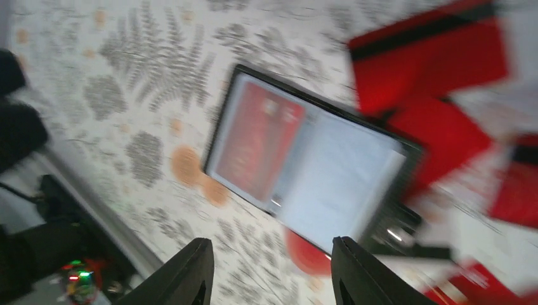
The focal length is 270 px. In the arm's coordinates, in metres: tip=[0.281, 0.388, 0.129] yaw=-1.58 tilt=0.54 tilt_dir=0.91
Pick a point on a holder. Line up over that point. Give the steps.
Holder: at (318, 184)
Going straight down, the gripper lands at: (344, 184)
Offset right in the picture ≈ -0.020 m
Offset up in the picture ≈ -0.002 m
Picture right, in the arm's axes = (cos(yaw), sin(yaw)) = (cos(-1.58), sin(-1.58)) = (-0.009, -1.000)
Picture up, in the arm's axes = (-sin(yaw), cos(yaw)) = (1.000, -0.009)
Move = offset right * picture right + offset up * picture up = -0.020 * (-0.009, -1.000) + (-0.002) * (1.000, -0.009) = (-0.002, 0.020) m
Target = tip + move = (0.281, 0.388) + (-0.002, 0.020) = (0.279, 0.408) m
Distance to move = sqrt((-0.002)^2 + 0.020^2) = 0.02010 m
Lined up before the move (within 0.02 m)? 0.02010 >= 0.02, so no
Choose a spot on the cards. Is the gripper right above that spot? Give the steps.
Cards: at (431, 57)
Going straight down, the gripper lands at: (344, 184)
Offset right in the picture ≈ 0.050 m
Offset up in the picture ≈ 0.082 m
Picture right, in the arm's axes = (cos(yaw), sin(yaw)) = (cos(-1.58), sin(-1.58)) = (-0.009, -1.000)
Picture up, in the arm's axes = (-sin(yaw), cos(yaw)) = (1.000, -0.009)
Move = offset right * picture right + offset up * picture up = 0.050 * (-0.009, -1.000) + 0.082 * (1.000, -0.009) = (0.082, -0.051) m
Target = tip + move = (0.281, 0.388) + (0.082, -0.051) = (0.363, 0.337) m
Distance to move = sqrt(0.082^2 + (-0.051)^2) = 0.097 m
Lined up (within 0.02 m)? 0.097 >= 0.02, so no
